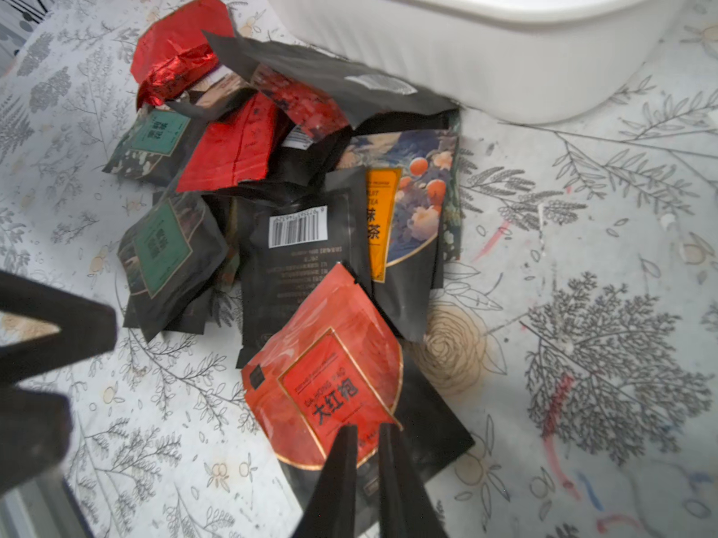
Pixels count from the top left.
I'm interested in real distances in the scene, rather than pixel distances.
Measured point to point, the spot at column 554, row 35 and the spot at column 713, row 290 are 10 cm apart.
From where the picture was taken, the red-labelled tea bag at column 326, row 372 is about 13 cm away.
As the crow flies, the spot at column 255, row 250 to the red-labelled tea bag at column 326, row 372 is 7 cm.
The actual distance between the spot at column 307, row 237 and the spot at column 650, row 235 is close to 14 cm.
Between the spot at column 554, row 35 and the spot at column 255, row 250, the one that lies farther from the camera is the spot at column 255, row 250.
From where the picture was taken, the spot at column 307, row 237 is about 15 cm away.
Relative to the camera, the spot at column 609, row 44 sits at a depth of 10 cm.
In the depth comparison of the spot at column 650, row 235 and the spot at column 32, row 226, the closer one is the spot at column 650, row 235.
